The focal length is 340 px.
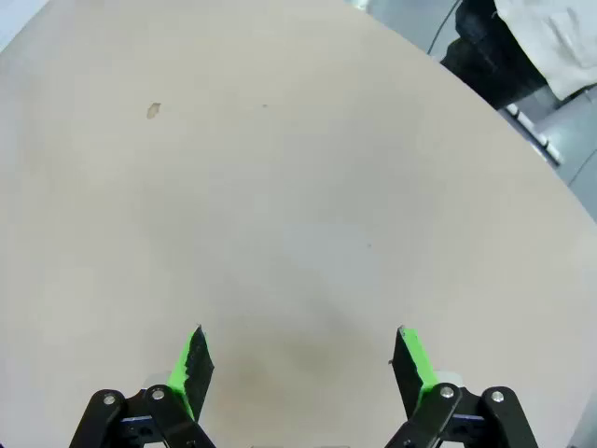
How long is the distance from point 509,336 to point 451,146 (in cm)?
19.0

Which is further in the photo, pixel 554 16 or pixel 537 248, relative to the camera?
pixel 554 16

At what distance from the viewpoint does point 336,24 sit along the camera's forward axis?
301 millimetres

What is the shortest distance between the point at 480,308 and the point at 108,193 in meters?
0.33

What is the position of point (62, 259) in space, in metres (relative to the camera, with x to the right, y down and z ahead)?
(-0.191, 0.018, 0.225)

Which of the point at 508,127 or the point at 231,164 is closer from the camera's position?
the point at 231,164

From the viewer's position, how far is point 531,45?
427 millimetres

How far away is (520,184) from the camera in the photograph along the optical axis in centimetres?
30.1

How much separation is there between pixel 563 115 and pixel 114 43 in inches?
78.50

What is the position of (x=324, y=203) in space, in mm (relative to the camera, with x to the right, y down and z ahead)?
(18, -26, 264)

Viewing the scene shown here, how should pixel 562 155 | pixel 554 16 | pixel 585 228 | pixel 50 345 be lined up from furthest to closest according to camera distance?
pixel 562 155
pixel 554 16
pixel 585 228
pixel 50 345

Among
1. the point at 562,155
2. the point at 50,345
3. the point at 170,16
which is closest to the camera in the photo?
the point at 50,345

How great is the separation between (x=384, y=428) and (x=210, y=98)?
31.1 centimetres

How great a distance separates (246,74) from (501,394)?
293 mm

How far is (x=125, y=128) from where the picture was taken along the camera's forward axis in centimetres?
25.1

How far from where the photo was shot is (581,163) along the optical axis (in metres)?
1.24

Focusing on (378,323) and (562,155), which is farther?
(562,155)

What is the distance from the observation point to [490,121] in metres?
0.31

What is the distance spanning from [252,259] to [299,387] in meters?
0.10

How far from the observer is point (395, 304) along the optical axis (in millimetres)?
258

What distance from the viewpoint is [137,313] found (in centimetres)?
22.9

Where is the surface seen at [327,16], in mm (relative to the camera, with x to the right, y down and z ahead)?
(29, -229, 302)

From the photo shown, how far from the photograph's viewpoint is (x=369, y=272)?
0.26 metres
